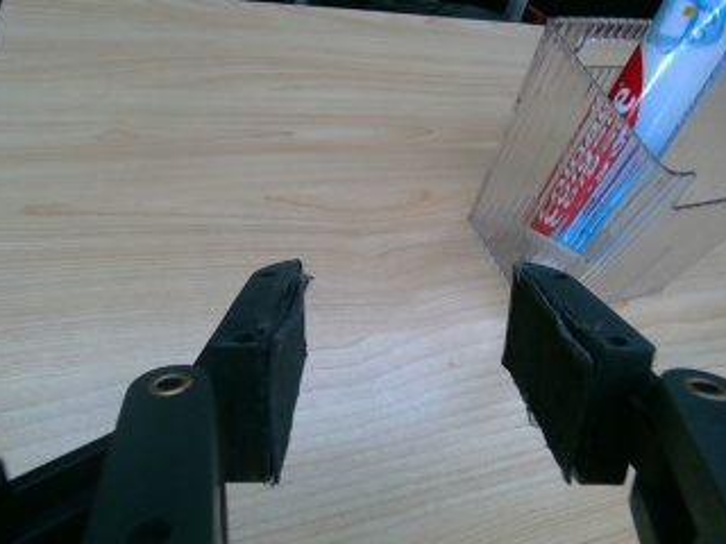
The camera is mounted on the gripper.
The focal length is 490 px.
Q: Depth reading at the holder @ x=604, y=214?
A: 20.0 centimetres
B: 40.3 centimetres
A: A
Q: depth from camera for the tube @ x=618, y=125
A: 66.9 centimetres
B: 18.3 centimetres
C: 35.0 centimetres
A: B
Q: am i right that the surface at x=606, y=502 is further from camera than the surface at x=704, y=184
A: No
B: Yes
A: A
Q: In this picture, how far from the camera is the surface at x=470, y=400?
A: 22.3 centimetres
B: 10.4 centimetres
A: A
Q: Report the depth value at the surface at x=488, y=130.
A: 36.2 centimetres
B: 63.9 centimetres
A: A
